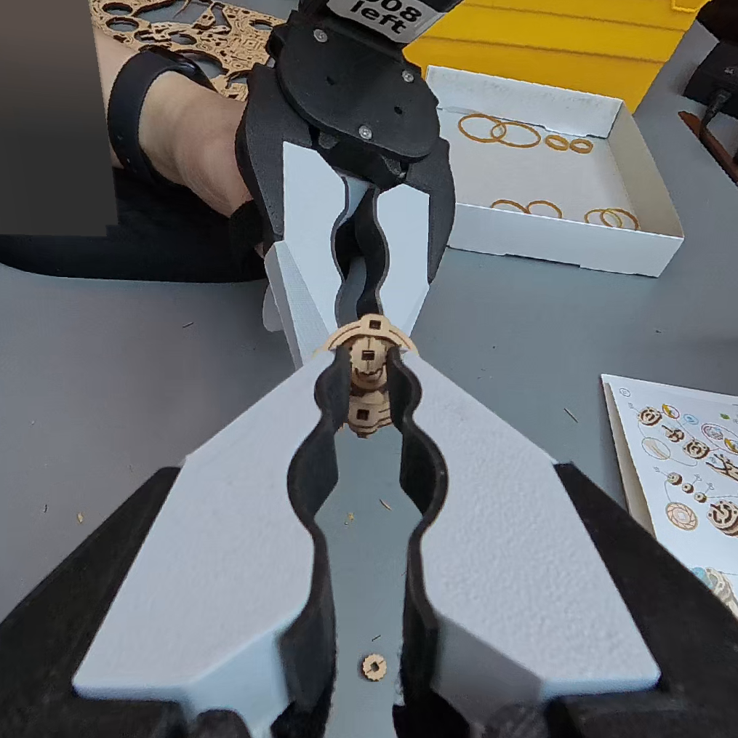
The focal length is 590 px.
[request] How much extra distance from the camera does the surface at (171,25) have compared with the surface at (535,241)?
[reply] Looks like 0.142 meters.
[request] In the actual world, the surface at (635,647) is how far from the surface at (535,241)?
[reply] Looks like 0.352 meters.
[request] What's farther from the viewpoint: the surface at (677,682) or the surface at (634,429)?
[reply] The more distant is the surface at (634,429).
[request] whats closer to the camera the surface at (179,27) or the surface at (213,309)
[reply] Looks like the surface at (213,309).
